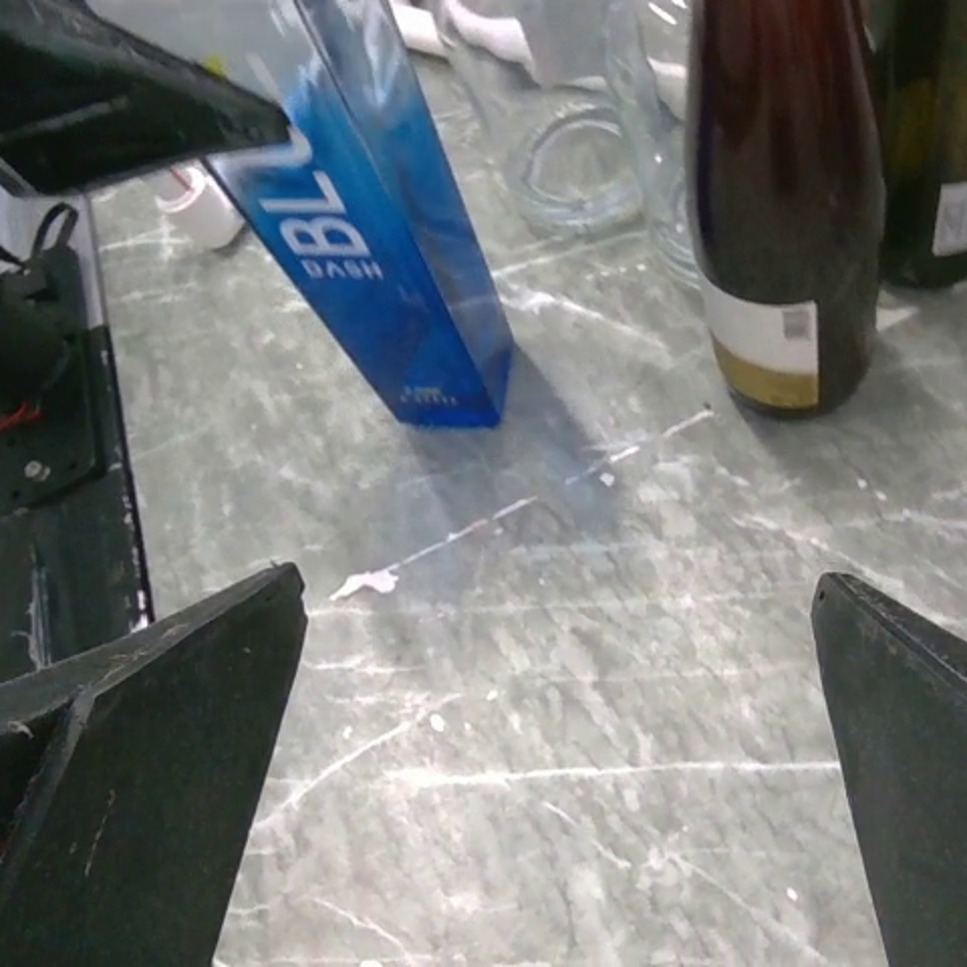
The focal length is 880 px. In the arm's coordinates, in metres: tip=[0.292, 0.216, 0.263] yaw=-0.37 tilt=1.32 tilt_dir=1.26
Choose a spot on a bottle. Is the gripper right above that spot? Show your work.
Bottle: at (782, 140)
Spot straight below the gripper: (721, 771)
Gap right in the picture ≈ 0.050 m
Gap up in the picture ≈ 0.170 m
Picture right, in the arm's axes = (cos(yaw), sin(yaw)) = (cos(-0.37), sin(-0.37)) = (0.932, -0.362)
Picture up, in the arm's axes = (-sin(yaw), cos(yaw)) = (0.362, 0.932)
Move = gap right · picture right + gap up · picture up = 0.050 · (0.932, -0.362) + 0.170 · (0.362, 0.932) = (0.108, 0.140) m
New position = tip + move = (0.292, 0.216) + (0.108, 0.140) = (0.400, 0.356) m
Length of the move = √(0.108² + 0.140²) = 0.177 m
Lined up (within 0.02 m)? 0.177 ≥ 0.02, so no
